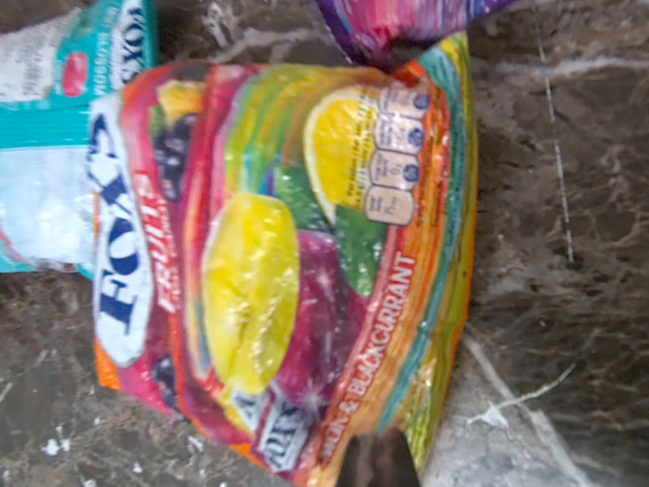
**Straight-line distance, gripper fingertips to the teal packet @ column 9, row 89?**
approximately 20.9 centimeters

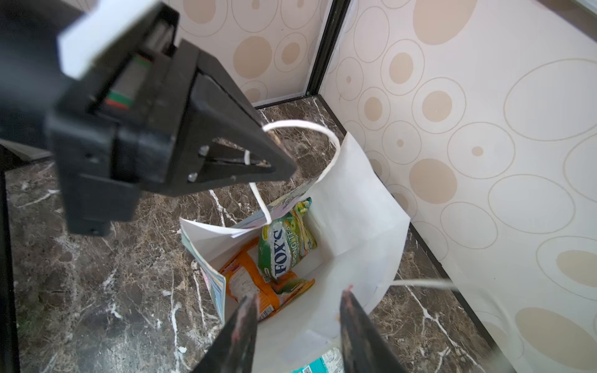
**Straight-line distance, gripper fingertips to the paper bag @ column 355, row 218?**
approximately 18.9 centimeters

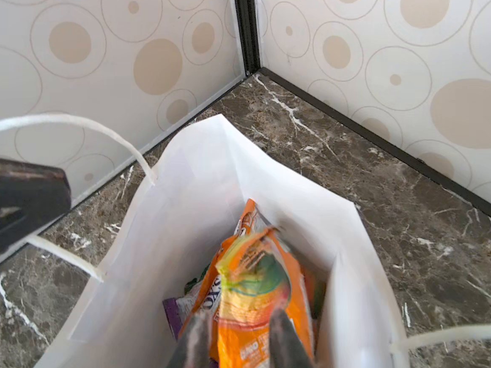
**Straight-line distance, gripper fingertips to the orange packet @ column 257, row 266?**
approximately 11.5 centimeters

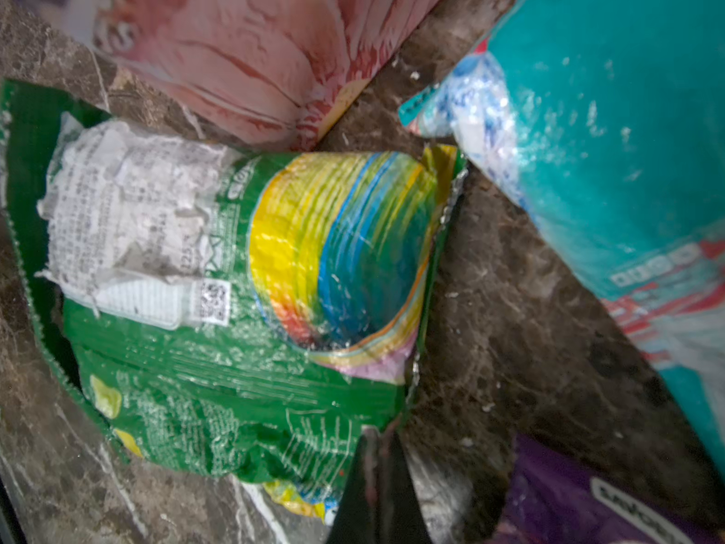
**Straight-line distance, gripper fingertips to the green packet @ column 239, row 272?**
approximately 6.5 centimeters

